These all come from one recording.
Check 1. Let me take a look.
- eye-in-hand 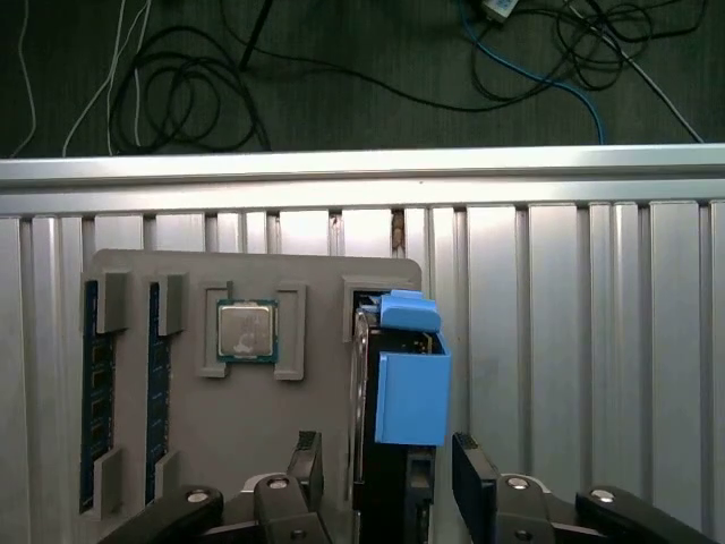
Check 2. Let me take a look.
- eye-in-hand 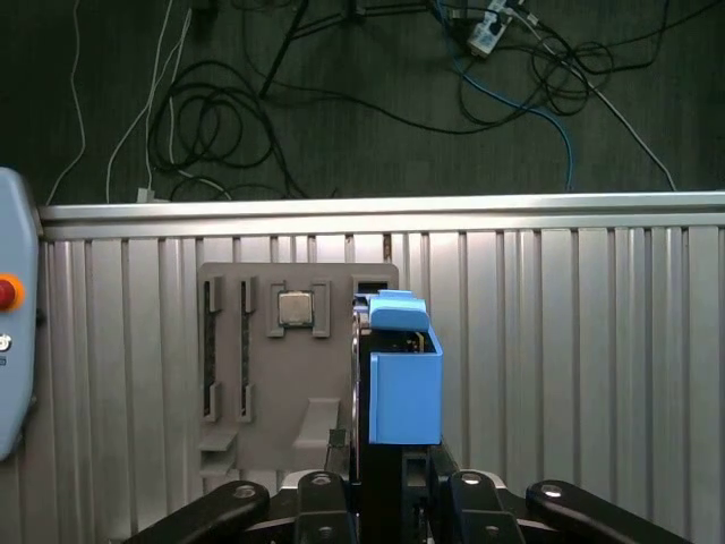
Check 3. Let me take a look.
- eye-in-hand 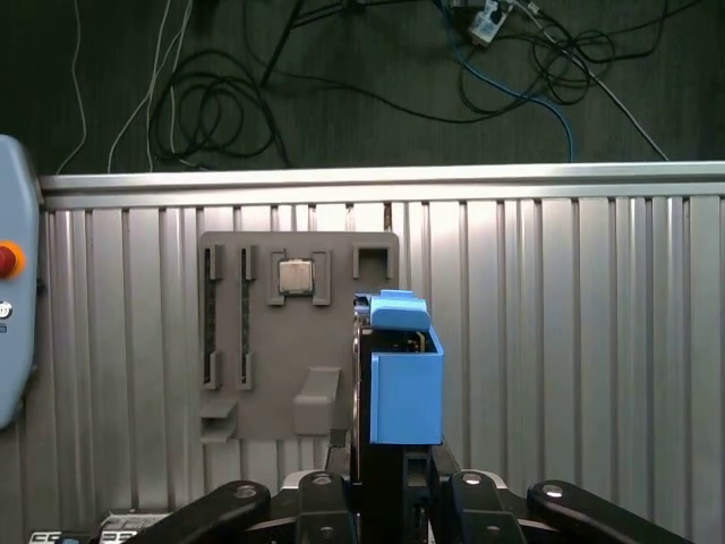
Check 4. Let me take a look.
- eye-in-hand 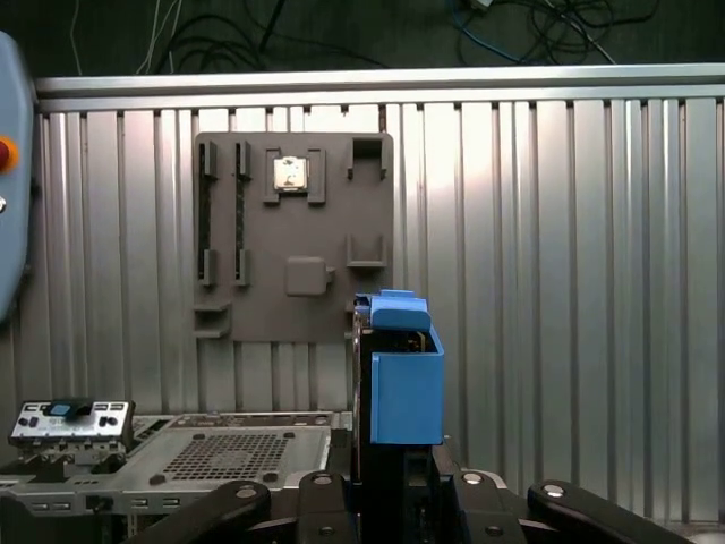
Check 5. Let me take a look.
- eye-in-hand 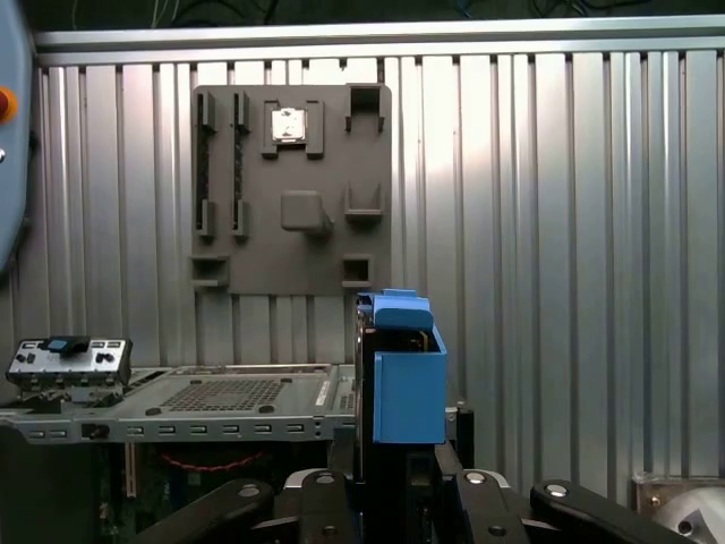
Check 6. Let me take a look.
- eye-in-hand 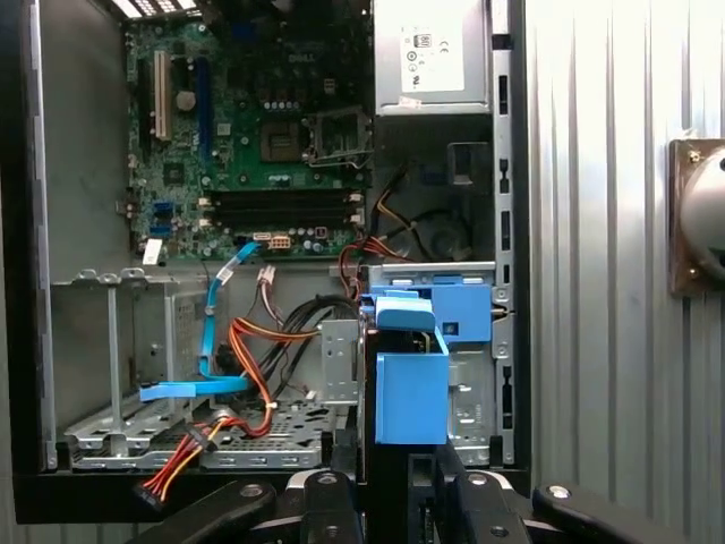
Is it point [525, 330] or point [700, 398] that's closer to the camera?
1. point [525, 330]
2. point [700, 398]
1
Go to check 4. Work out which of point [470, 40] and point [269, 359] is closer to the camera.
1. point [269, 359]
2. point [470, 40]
1
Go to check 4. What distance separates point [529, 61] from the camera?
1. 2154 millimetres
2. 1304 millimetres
2
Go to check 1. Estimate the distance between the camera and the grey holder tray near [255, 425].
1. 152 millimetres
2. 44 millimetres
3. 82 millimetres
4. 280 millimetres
4
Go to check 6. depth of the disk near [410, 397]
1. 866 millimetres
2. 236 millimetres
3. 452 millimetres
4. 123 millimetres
4
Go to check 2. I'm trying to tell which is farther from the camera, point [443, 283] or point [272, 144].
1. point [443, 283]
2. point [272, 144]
2
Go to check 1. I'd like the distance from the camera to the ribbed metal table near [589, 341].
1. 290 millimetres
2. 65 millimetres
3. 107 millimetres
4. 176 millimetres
1
